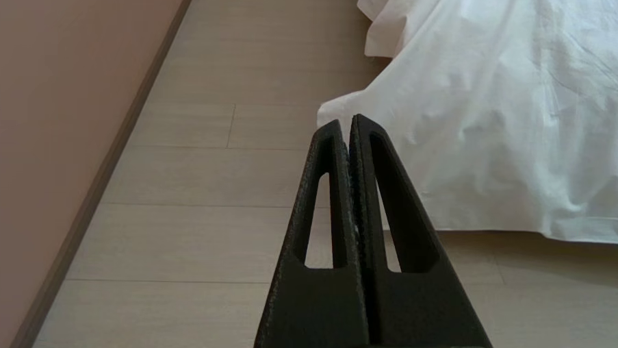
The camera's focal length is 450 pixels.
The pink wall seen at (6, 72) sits 68.2 cm from the camera.
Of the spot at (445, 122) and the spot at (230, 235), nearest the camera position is the spot at (445, 122).
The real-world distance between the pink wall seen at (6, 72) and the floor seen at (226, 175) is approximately 52.1 cm.
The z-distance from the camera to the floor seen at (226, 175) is 110.3 cm.
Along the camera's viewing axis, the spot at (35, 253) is 78.3 cm out.
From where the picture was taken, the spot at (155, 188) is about 105.4 cm away.
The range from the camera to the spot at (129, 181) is 106.8 cm.
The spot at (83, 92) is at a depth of 93.8 cm.
